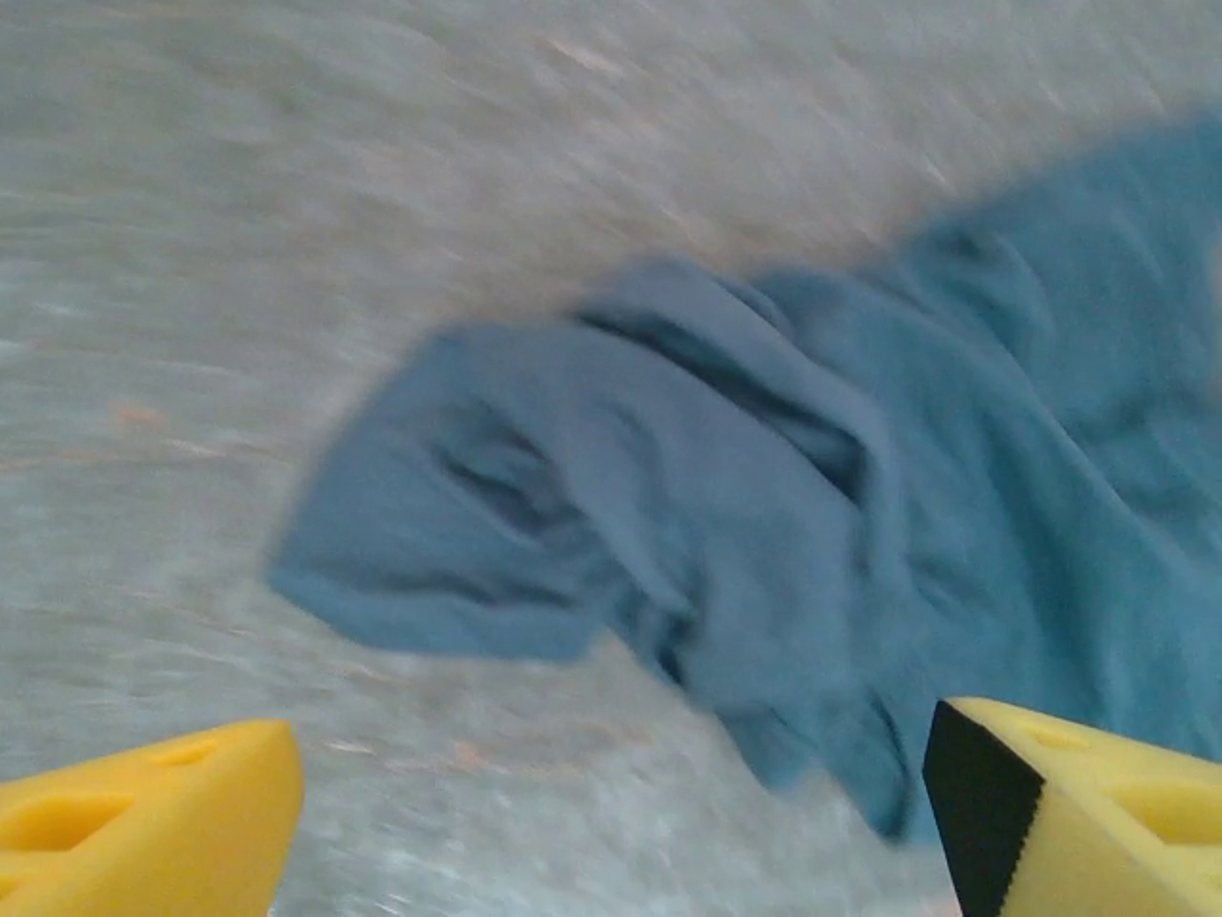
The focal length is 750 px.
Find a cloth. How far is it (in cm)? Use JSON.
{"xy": [850, 497], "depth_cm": 25.9}
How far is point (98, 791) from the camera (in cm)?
7.2
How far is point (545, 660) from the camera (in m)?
0.289
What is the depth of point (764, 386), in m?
0.260
